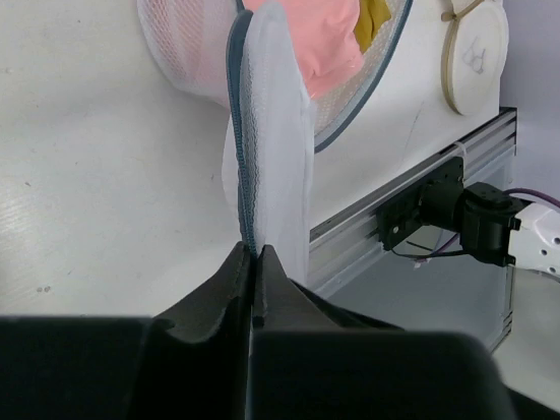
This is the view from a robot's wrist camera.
depth of the point at 129,275
Roughly is fine. -> From the lens, the point at 129,275 is about 35 cm away.
depth of the point at 513,60
Roughly is fine. -> From the lens, the point at 513,60 is about 67 cm away.
depth of the point at 493,152
Roughly is fine. -> From the lens, the point at 493,152 is about 70 cm away.
depth of the point at 438,16
Roughly is fine. -> From the lens, the point at 438,16 is about 52 cm away.
depth of the point at 15,218
Roughly is fine. -> From the lens, the point at 15,218 is about 28 cm away.
depth of the point at 413,318
Roughly is fine. -> From the lens, the point at 413,318 is about 67 cm away.
Checking: how far is the point at 320,219 from my camera right now? Roughly is fine. -> Relative to the camera, the point at 320,219 sits at a depth of 48 cm.
What's the distance between the point at 320,219 and the point at 438,16? Roughly is fine. -> The distance of the point at 320,219 from the point at 438,16 is about 31 cm.
